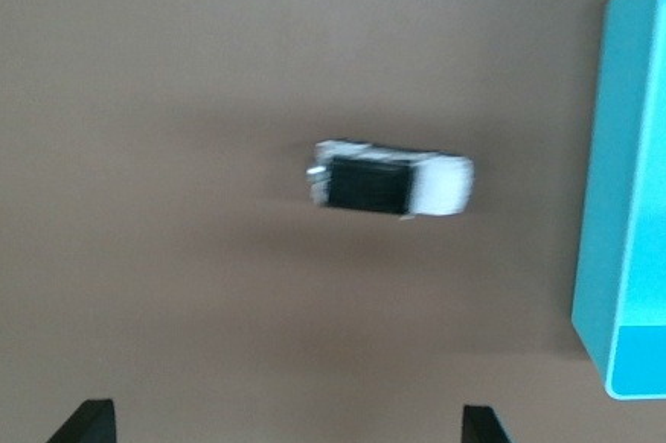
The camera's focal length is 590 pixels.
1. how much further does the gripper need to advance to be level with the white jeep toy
11.5 inches
